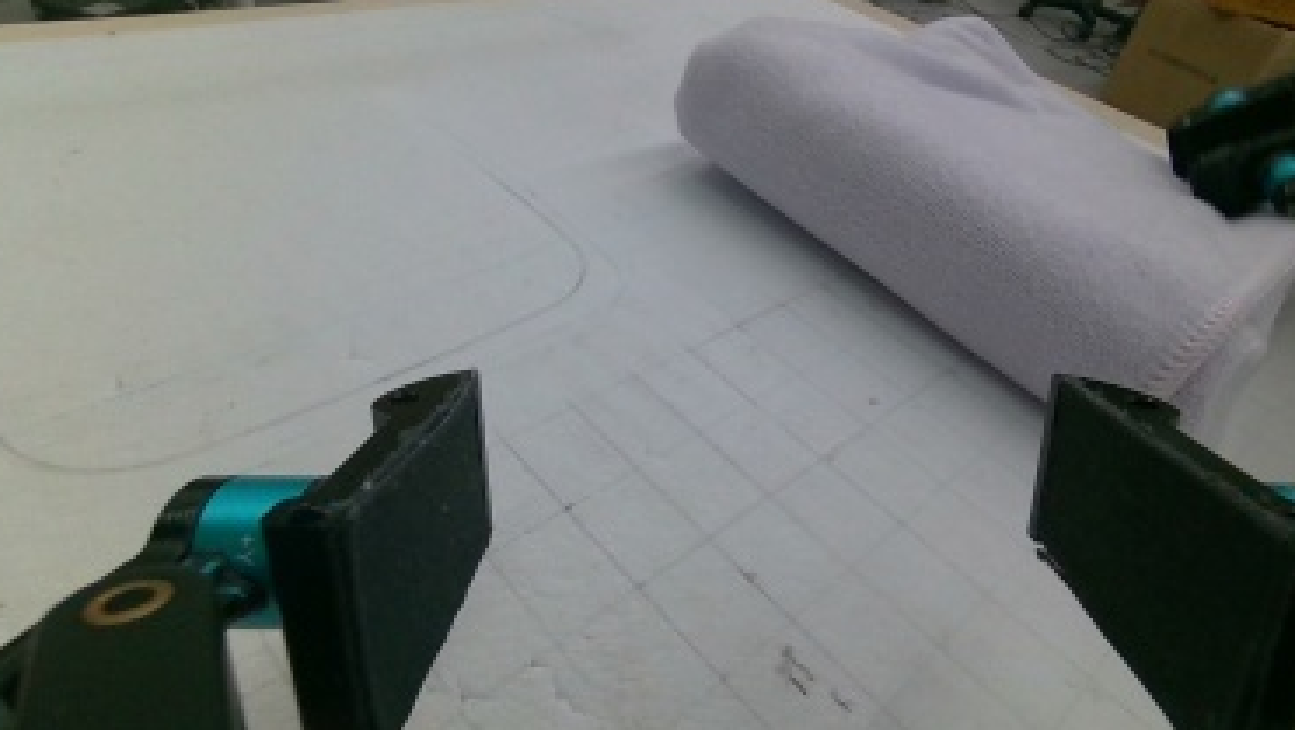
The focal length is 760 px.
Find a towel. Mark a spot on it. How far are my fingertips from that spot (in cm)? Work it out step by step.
Where the fingertips would meet: at (753, 430), depth ≈ 11.4 cm
Towel: at (975, 172), depth ≈ 21.5 cm
Forward = object depth - fingertip depth = 21.5 - 11.4 = 10.1 cm
Right of the fingertips ≈ 7.2 cm
Down from the fingertips ≈ -6.6 cm
Straight-line distance = √(forward² + right² + down²) = √(10.1² + 7.2² + (-6.6)²) = 14.1 cm
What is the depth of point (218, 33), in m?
0.307
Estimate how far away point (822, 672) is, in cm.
14.4
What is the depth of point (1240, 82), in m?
2.178
